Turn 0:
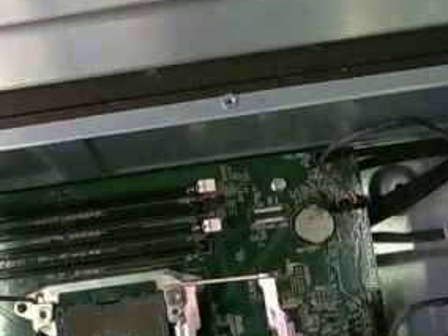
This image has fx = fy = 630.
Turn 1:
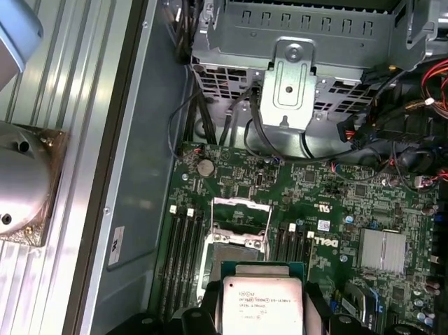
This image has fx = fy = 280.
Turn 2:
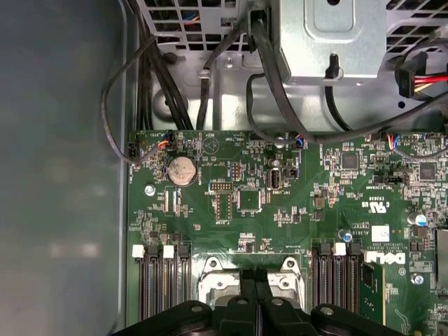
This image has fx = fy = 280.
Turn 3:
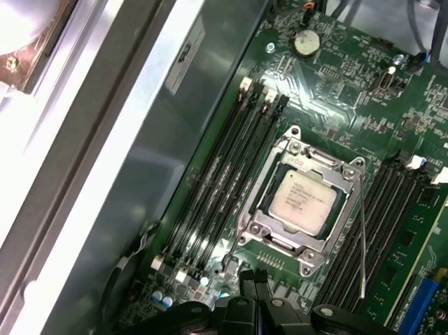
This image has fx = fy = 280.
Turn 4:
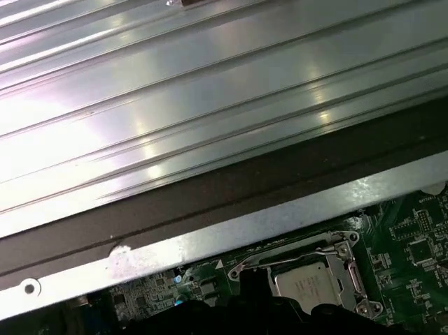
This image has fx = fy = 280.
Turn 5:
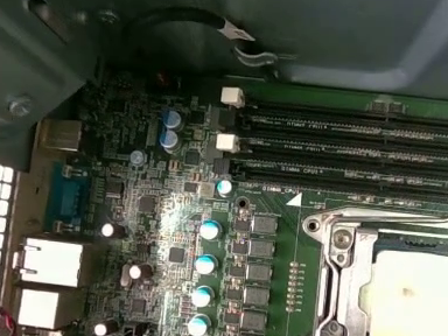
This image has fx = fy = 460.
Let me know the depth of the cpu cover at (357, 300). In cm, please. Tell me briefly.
18.8 cm.
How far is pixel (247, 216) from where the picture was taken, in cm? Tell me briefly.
Depth: 20.5 cm.
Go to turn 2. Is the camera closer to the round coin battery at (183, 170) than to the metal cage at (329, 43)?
nope
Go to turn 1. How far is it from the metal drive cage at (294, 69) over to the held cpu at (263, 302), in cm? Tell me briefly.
Around 20.4 cm.
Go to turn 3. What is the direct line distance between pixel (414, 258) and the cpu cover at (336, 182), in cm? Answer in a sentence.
My estimate is 7.1 cm.
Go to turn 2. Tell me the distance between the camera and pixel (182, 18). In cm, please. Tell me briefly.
Approximately 17.0 cm.
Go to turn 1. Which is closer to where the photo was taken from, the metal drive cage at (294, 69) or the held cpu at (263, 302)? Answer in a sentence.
That's the held cpu.
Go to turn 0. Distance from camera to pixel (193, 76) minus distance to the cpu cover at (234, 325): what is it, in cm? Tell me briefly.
Just about -13.6 cm.
